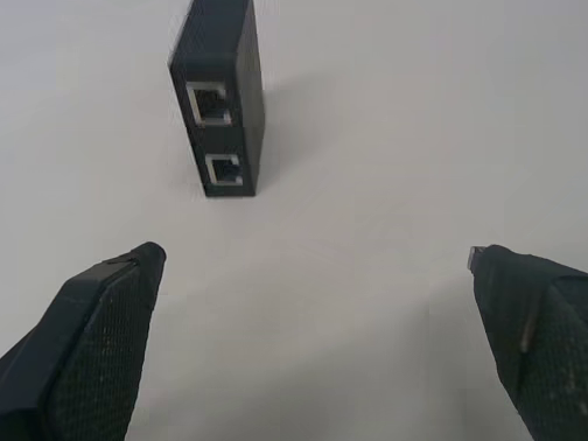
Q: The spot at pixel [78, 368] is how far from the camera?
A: Somewhere near 0.062 m.
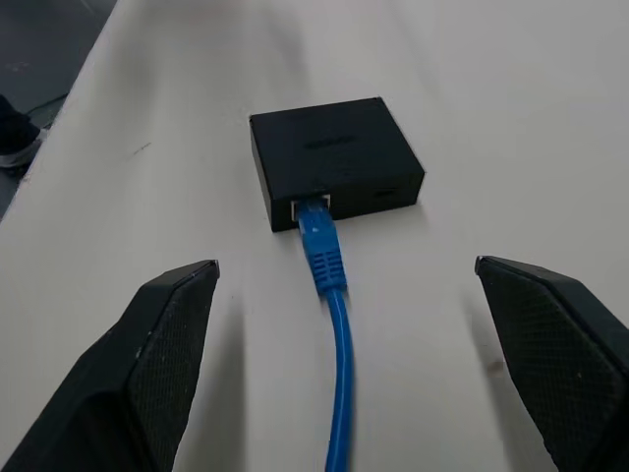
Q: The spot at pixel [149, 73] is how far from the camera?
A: Somewhere near 0.211 m.
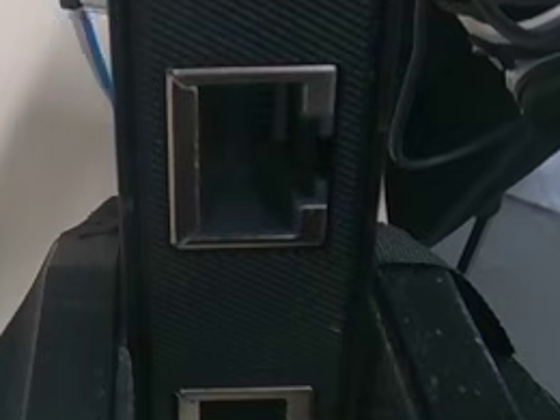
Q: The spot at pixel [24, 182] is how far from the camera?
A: Somewhere near 0.321 m.
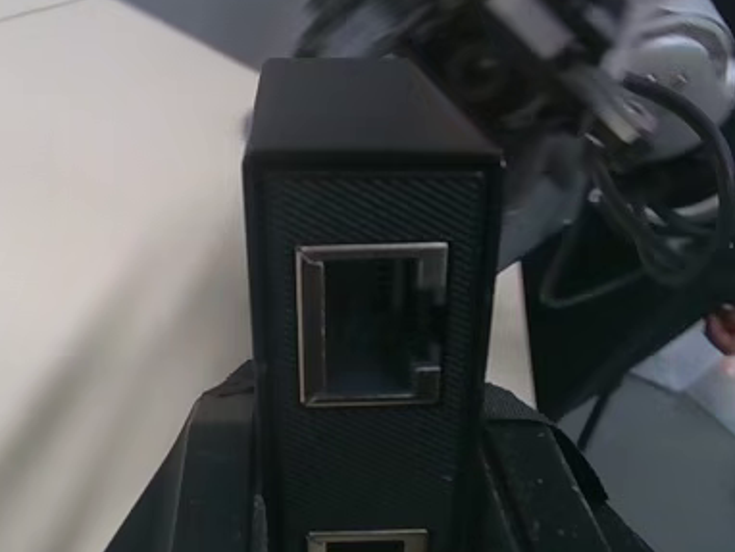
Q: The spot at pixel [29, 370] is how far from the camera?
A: Somewhere near 0.250 m.
